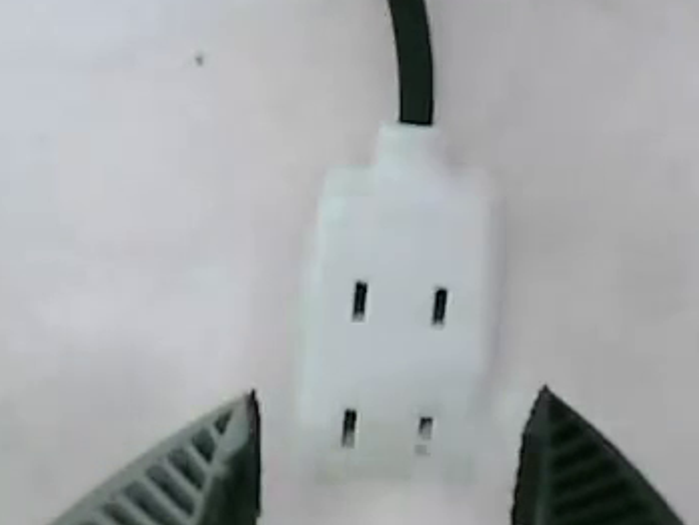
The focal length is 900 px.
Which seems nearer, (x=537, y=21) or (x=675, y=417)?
(x=537, y=21)

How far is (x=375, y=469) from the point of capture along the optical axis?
0.554 feet

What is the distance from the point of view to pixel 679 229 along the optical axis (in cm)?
15.1

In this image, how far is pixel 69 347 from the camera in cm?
16.3

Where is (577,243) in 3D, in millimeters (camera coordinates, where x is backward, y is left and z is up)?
(-153, -38, 3)

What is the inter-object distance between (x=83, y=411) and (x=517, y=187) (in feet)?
0.293

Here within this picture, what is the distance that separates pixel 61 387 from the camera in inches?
6.56

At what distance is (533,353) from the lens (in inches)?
6.31

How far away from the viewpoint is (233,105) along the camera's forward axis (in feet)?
0.479

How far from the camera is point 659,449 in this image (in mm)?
166

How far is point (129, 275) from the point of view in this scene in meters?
0.158

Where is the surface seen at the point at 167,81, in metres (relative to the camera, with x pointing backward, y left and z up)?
(-0.145, 0.029, 0.029)

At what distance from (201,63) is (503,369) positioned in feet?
0.244

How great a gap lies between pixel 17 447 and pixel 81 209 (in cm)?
5.1

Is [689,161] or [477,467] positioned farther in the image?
[477,467]

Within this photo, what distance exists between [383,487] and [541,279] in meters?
0.050

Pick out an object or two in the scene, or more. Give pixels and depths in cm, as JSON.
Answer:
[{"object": "white socket", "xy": [397, 301], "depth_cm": 15.7}]
